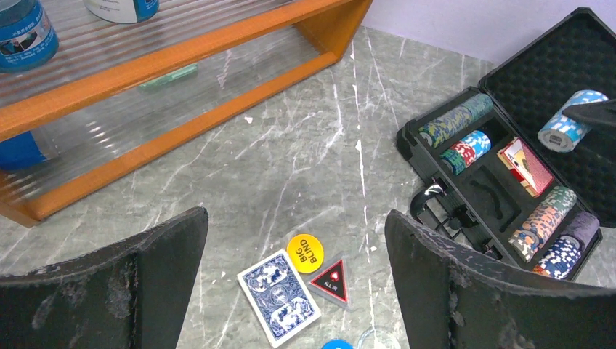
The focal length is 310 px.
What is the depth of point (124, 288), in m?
0.082
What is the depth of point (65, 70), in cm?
25.4
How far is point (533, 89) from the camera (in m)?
0.560
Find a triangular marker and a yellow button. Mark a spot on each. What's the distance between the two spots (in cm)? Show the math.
Triangular marker: at (327, 285), depth ~ 39.4 cm
Yellow button: at (304, 249), depth ~ 40.7 cm
Difference across the image ~ 5.2 cm
Depth difference = 40.7 - 39.4 = 1.3 cm
Distance = sqrt(difference across the image**2 + depth difference**2) = sqrt(5.2**2 + 1.3**2) = 5.4 cm
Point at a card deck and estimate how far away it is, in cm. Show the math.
Position in the image: (288, 310)
Edges: (255, 311), (304, 283)
Span in pixels = sqrt((304 - 255)**2 + (311 - 283)**2) = 56 px
Actual span ~ 6.4 cm
Distance from the camera = focal length * actual span / span in pixels = 310 * 6.4 / 56 = 35.4 cm
